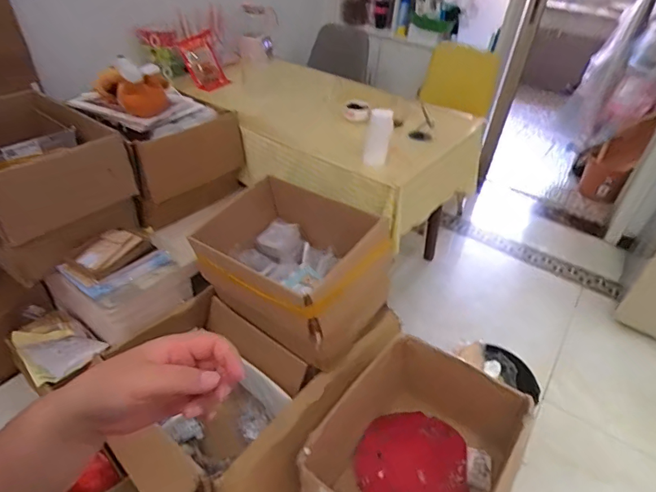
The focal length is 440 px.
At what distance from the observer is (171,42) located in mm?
1938

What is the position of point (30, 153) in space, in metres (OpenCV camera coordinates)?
(-0.905, -0.283, 1.325)

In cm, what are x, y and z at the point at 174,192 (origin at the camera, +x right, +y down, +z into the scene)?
(-54.6, -18.9, 154.5)

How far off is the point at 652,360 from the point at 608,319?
230 millimetres

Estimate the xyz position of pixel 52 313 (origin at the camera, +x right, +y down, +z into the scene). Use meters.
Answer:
(-0.923, 0.226, 1.460)

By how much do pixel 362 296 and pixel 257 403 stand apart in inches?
21.98

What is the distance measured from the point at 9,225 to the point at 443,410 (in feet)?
4.580

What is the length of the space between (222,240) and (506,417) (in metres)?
1.033

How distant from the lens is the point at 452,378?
1268 mm

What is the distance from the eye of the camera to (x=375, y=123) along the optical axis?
1.392 m

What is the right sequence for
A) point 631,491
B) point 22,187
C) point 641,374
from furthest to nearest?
point 641,374
point 631,491
point 22,187

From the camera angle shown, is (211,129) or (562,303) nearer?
(211,129)

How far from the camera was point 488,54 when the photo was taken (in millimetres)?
2458

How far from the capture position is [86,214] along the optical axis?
136.0cm

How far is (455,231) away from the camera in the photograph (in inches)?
97.21

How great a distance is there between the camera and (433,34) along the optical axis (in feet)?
8.309

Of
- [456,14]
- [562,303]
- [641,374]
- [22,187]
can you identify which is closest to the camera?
[22,187]

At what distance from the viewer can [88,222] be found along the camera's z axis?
1.372 metres

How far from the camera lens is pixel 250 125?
5.173 feet

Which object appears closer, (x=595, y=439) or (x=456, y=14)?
(x=595, y=439)

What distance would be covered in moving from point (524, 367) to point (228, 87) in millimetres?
1699

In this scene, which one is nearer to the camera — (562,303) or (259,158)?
(259,158)

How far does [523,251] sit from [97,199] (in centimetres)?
203.2
